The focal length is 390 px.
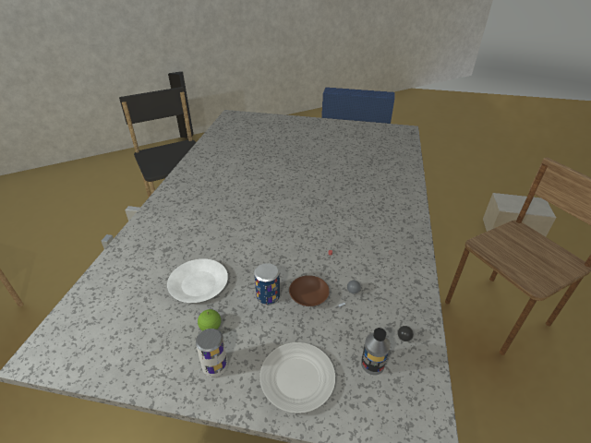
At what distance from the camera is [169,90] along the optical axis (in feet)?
8.55

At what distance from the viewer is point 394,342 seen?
1.08 metres

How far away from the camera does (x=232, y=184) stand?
170.5 cm

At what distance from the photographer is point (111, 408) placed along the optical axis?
1.77 metres

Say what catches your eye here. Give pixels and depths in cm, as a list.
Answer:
- can (267, 283): 111.7 cm
- plate (197, 281): 124.8 cm
- bottle (375, 352): 94.3 cm
- bowl (308, 291): 121.7 cm

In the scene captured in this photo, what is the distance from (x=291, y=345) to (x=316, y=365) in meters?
0.08

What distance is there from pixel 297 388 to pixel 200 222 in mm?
760

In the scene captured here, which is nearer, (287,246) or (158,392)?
(158,392)

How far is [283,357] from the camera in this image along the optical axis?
1.03 metres

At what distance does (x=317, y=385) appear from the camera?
38.34 inches

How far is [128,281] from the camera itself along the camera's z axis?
1249 millimetres

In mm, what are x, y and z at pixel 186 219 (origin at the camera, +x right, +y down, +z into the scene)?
(-426, -9, 1507)

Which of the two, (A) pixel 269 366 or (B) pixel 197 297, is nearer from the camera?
(A) pixel 269 366

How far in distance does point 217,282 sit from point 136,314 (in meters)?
0.25

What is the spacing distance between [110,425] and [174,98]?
1.99m

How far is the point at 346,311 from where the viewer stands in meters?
1.16

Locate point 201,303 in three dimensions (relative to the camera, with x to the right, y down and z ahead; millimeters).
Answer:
(-286, 249, 1182)

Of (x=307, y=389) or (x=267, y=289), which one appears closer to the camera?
(x=307, y=389)
